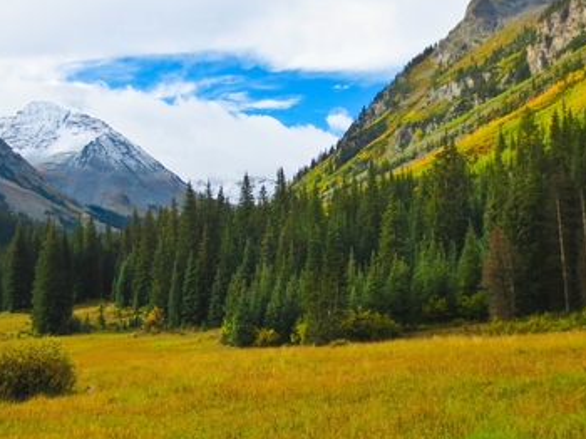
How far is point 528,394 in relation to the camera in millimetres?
18572

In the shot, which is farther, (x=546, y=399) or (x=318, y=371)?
(x=318, y=371)

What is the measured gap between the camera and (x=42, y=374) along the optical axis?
2687cm

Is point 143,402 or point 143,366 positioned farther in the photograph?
point 143,366

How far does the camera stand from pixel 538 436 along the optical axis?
13.3 m

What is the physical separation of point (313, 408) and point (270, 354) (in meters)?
21.1

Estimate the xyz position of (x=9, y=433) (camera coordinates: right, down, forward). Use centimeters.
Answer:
(-904, 678, 1741)

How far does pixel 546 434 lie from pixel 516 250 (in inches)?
2090

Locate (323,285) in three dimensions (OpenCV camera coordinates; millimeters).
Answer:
(2853, 6457, 56359)

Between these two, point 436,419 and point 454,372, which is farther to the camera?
point 454,372

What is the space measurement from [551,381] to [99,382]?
21736mm

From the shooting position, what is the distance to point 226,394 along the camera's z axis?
2293cm

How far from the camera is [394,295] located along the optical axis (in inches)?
2462

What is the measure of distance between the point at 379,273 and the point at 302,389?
4349 centimetres

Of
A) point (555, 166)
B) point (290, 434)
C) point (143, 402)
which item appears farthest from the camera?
point (555, 166)

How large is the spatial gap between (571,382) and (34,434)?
17.5 meters

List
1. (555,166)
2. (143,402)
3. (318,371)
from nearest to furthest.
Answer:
(143,402) → (318,371) → (555,166)

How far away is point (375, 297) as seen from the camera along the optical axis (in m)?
62.0

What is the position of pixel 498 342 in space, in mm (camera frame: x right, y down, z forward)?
(11772, 7086, 34565)

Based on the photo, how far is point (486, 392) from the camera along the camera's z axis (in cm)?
1928

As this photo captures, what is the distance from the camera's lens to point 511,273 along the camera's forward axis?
59.3m

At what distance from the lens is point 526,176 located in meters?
70.3

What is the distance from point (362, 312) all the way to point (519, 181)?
93.6 ft
